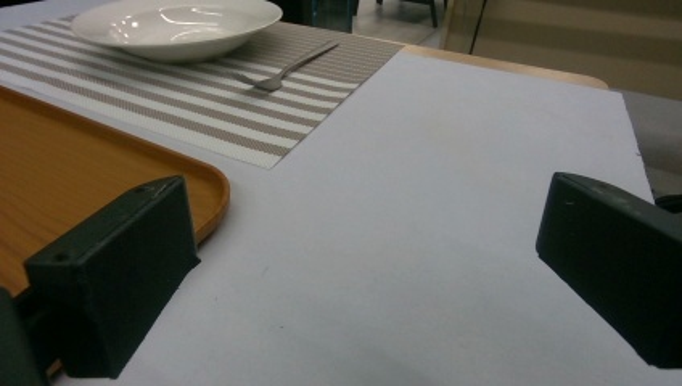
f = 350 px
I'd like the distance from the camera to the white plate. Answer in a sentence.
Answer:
The estimated depth of the white plate from the camera is 42.2 cm.
